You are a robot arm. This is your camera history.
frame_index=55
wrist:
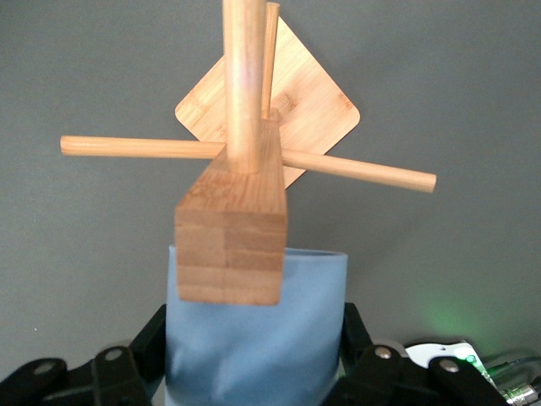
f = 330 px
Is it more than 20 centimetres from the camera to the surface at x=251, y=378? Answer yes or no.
no
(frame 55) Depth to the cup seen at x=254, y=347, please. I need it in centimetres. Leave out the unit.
11.2
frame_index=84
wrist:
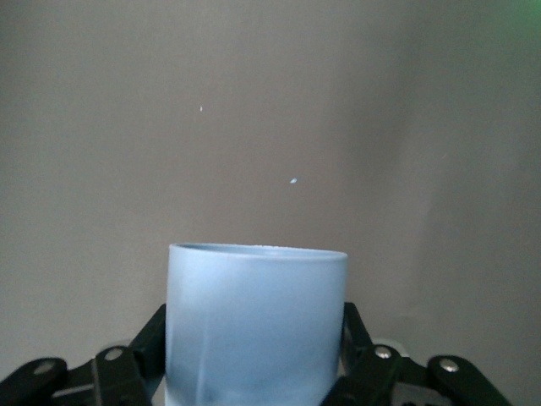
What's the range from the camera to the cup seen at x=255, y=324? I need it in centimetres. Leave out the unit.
11.6
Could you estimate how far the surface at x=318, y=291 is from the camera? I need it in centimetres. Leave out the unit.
12.2
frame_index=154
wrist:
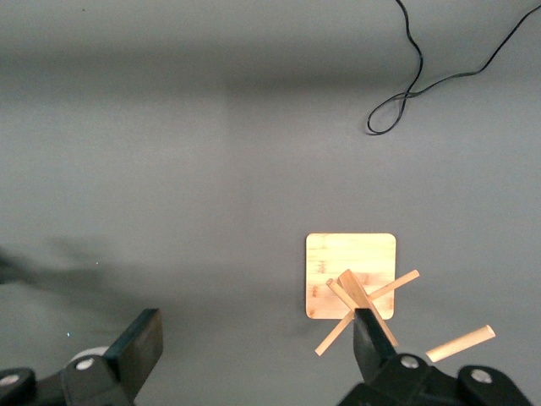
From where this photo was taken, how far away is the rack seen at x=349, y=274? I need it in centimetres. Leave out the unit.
56.9
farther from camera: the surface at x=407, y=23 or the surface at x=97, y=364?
surface at x=407, y=23
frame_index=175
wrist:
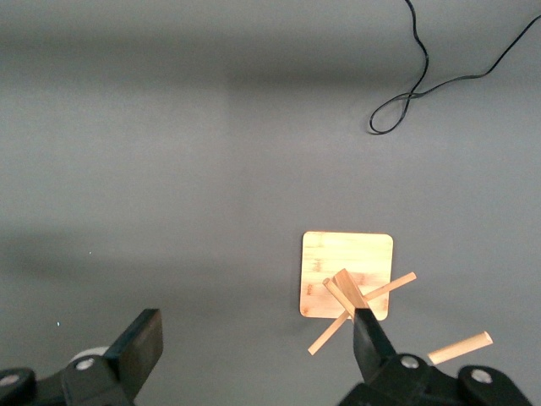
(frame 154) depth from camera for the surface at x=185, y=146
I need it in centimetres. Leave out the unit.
59.9
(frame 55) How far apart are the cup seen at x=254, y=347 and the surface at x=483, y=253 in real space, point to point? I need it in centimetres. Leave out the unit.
45.1
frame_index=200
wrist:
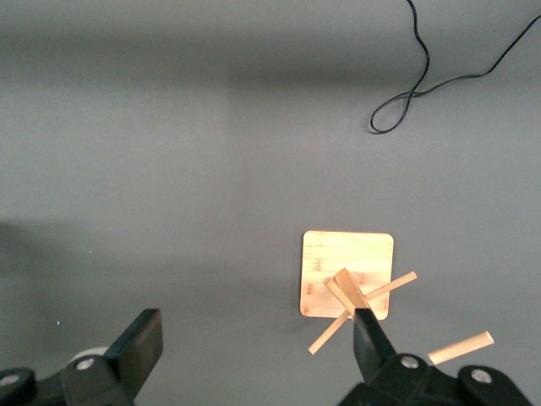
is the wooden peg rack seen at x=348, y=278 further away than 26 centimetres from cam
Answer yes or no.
yes
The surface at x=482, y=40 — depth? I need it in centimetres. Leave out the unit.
54.7
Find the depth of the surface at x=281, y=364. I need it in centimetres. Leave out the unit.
62.3
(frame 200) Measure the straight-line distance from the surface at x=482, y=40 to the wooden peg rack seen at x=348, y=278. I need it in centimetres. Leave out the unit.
46.1
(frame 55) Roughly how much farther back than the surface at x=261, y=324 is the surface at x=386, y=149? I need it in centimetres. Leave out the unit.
28.8
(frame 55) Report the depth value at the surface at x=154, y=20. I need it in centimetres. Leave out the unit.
35.1
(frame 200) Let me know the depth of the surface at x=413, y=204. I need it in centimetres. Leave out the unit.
58.0
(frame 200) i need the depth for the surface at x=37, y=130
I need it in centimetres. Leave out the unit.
60.1
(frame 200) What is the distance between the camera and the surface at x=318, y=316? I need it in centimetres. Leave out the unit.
59.9
